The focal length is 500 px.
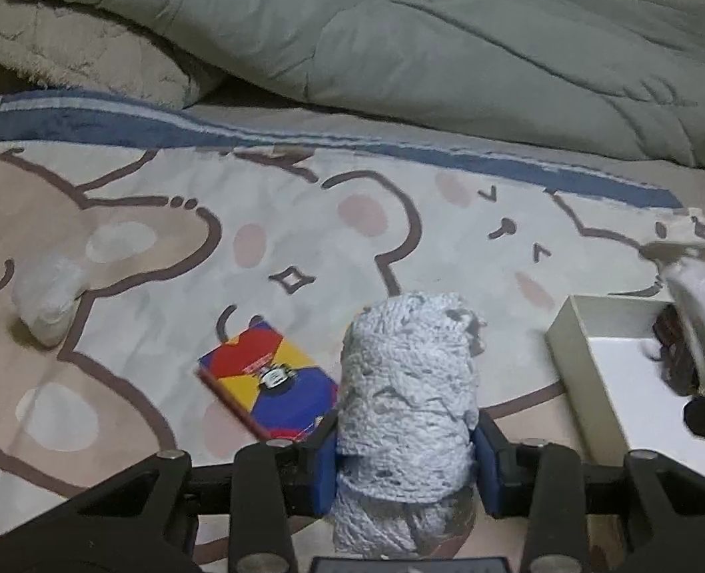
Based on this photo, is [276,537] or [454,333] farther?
[454,333]

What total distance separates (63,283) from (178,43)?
1.224ft

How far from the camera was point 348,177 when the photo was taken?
46.9cm

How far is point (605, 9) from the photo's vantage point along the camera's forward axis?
0.825 metres

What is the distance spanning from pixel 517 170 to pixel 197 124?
375 millimetres

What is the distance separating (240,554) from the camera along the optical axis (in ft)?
0.210

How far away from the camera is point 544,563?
0.189ft

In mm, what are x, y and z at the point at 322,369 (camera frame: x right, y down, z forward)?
(-20, 54, 327)

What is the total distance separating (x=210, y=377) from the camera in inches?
12.55

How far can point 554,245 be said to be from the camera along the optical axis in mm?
482

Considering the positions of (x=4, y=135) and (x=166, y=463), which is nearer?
(x=166, y=463)

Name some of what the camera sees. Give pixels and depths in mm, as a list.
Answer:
- grey duvet [410, 19]: 637 mm
- pale knitted roll [410, 385]: 128 mm

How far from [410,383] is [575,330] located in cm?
27.4

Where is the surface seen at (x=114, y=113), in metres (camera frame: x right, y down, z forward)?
(-0.260, -0.185, 0.472)

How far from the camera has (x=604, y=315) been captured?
1.275 feet

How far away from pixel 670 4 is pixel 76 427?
130.2 cm

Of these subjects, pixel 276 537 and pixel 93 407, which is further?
pixel 93 407

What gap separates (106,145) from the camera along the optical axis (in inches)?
18.11
